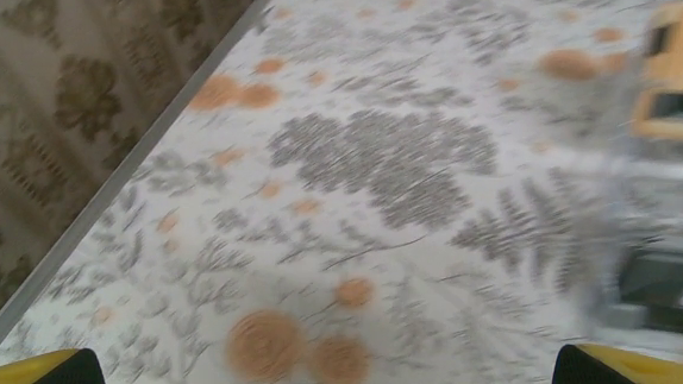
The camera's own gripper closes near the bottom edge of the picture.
The side of the gripper that the floral-print table covering is on is the right.
The axial distance from the jaws to the floral-print table covering is 21.4 cm.
